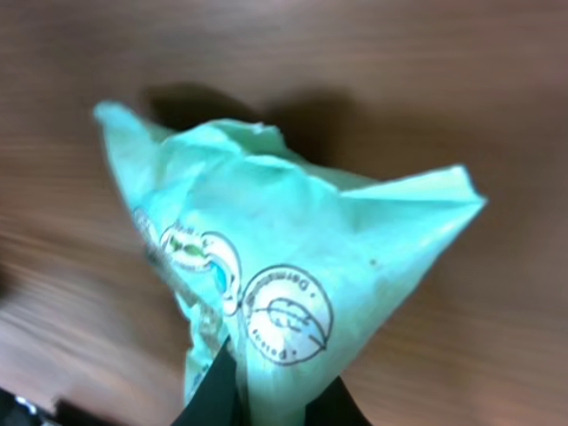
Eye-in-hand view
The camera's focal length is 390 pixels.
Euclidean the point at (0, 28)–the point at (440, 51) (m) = 0.12
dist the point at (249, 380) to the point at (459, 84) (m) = 0.06
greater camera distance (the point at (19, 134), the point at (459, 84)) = point at (19, 134)
